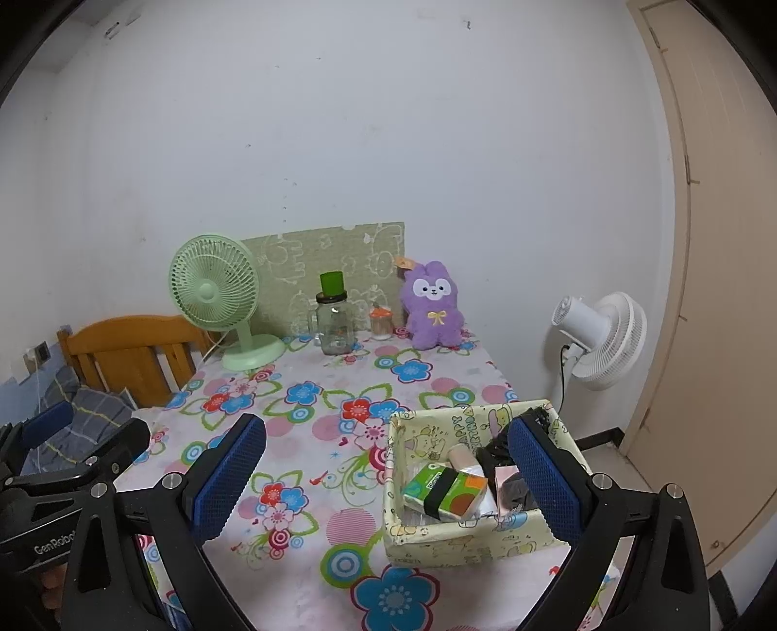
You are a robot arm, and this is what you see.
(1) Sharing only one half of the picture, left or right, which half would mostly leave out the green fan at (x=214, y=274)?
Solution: Right
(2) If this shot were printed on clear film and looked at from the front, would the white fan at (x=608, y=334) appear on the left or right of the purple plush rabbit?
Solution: Right
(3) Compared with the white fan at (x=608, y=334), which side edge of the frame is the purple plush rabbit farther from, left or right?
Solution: Right
